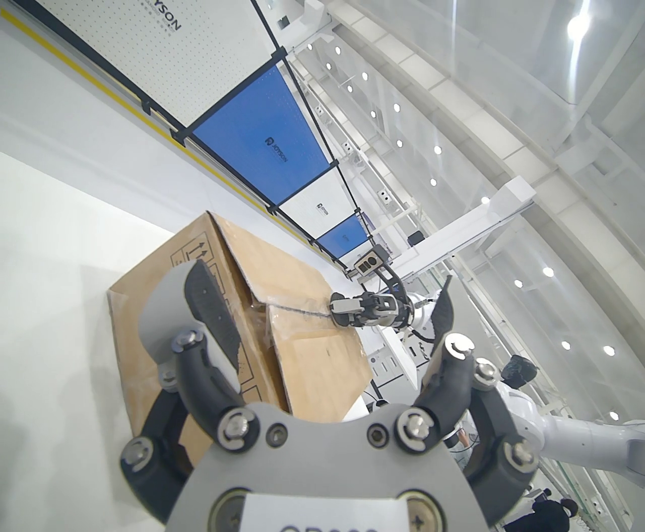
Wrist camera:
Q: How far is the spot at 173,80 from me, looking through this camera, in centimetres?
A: 164.9 centimetres
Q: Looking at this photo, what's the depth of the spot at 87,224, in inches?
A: 11.3 inches
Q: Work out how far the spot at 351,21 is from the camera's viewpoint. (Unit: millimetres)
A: 5574 millimetres
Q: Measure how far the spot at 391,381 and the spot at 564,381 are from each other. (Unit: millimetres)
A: 5474 millimetres
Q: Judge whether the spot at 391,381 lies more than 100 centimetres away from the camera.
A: yep
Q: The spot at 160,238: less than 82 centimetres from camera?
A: yep
